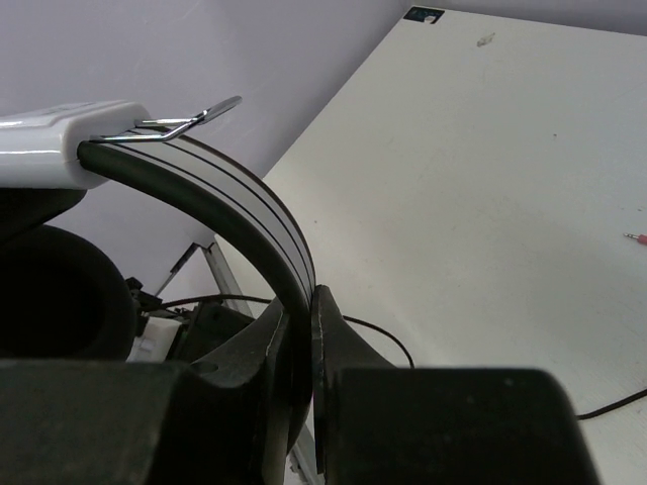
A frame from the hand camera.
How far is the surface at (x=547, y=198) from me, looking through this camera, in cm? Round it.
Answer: 50 cm.
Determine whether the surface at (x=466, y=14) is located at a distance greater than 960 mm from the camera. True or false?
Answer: False.
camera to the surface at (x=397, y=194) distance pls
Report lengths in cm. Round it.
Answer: 66 cm.
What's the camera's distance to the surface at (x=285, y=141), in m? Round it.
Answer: 0.96 m.
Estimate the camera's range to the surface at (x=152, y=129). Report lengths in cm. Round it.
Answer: 10 cm.
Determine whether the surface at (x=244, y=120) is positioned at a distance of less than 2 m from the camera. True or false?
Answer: True.
